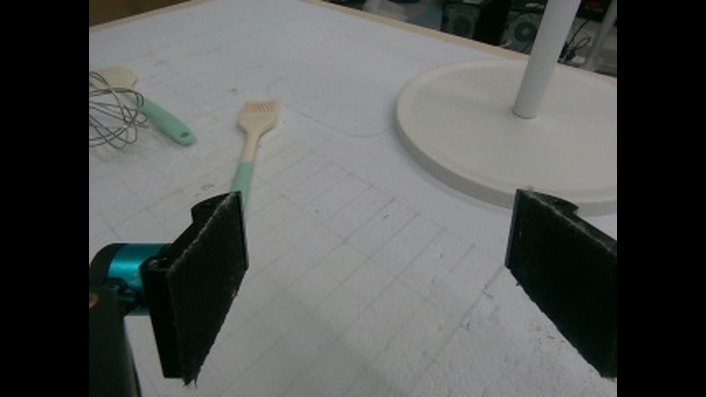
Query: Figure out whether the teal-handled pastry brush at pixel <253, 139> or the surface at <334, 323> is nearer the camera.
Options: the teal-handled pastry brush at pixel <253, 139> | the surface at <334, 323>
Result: the surface at <334, 323>
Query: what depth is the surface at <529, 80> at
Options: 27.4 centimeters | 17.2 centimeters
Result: 27.4 centimeters
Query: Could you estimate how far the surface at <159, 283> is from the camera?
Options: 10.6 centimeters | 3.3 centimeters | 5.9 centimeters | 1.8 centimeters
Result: 5.9 centimeters
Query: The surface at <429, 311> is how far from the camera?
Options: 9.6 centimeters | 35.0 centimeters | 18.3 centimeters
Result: 18.3 centimeters
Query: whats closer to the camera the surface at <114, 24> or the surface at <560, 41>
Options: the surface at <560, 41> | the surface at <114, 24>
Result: the surface at <560, 41>
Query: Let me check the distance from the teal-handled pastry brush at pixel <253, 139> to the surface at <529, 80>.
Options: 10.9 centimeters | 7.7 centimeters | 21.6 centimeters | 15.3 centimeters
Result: 21.6 centimeters
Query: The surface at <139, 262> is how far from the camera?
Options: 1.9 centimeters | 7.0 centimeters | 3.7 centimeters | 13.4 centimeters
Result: 7.0 centimeters
